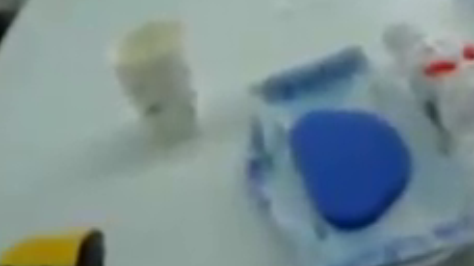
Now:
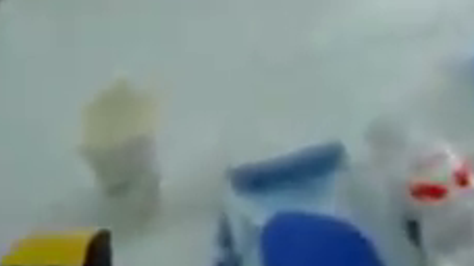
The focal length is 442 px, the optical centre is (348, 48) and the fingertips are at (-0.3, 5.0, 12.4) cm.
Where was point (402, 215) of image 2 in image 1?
[422, 100]
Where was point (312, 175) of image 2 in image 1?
[335, 79]
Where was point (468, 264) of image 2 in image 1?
out of view
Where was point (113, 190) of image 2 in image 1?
[150, 109]
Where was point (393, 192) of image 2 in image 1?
[413, 82]
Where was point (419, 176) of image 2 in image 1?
[433, 55]
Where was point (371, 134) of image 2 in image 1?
[388, 38]
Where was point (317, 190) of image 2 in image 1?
[340, 91]
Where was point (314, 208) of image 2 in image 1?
[340, 106]
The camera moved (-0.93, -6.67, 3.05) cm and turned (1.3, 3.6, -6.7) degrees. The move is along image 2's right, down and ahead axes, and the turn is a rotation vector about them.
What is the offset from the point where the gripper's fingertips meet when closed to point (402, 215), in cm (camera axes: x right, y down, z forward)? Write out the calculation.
Same point in image 1: (422, 100)
Lens distortion: too large to triangulate
Depth ≈ 28.1 cm
Right of the camera ≈ 3.6 cm
Down from the camera ≈ 11.3 cm
From the fingertips = (right, down, depth) - fingertips = (3.6, 11.3, 28.1) - (-0.3, 5.0, 12.4) = (3.9, 6.3, 15.7) cm
Is that point where the fingertips would close? no
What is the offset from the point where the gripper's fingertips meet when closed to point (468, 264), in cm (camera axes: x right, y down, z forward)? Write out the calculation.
Same point in image 1: out of view, so can't triangulate
Depth ≈ 25.4 cm
Right of the camera ≈ 7.8 cm
Down from the camera ≈ 14.1 cm
From the fingertips = (right, down, depth) - fingertips = (7.8, 14.1, 25.4) - (-0.3, 5.0, 12.4) = (8.1, 9.1, 13.0) cm
Is that point where the fingertips would close? no
